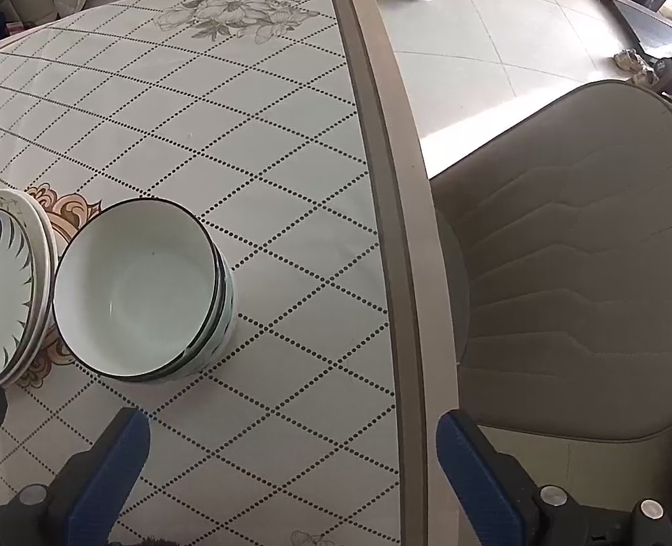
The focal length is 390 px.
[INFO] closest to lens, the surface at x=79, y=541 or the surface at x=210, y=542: surface at x=79, y=541
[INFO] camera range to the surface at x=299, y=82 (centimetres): 36.4
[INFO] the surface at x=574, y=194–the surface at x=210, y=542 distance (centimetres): 51.2
